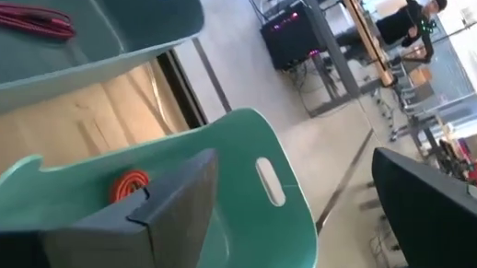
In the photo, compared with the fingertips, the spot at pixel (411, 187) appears lower.
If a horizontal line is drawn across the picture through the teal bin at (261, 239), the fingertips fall above it.
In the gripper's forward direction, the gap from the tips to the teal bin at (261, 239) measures 18 centimeters.
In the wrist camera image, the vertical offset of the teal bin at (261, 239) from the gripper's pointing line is 22 centimeters down.
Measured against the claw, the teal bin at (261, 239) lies left.
